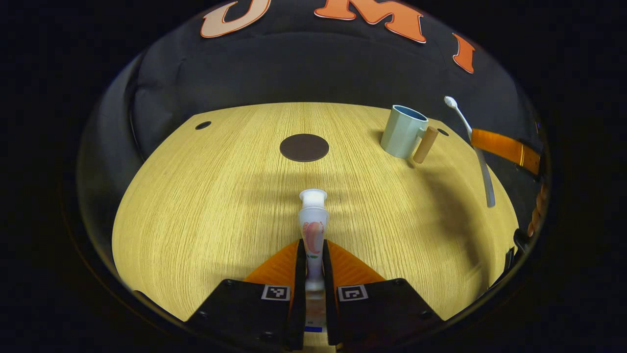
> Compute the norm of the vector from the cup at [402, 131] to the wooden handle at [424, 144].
Estimated: 0.052 metres.
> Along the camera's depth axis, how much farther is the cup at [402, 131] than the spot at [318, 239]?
The cup at [402, 131] is farther by 0.132 metres.
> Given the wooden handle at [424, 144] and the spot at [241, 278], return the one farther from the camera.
The wooden handle at [424, 144] is deeper.
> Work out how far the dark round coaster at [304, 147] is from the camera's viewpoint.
Around 0.290 metres.
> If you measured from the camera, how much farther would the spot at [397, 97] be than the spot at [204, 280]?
0.338 metres.
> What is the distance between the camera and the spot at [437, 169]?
It's roughly 0.267 metres from the lens.
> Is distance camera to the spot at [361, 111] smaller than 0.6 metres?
Yes.
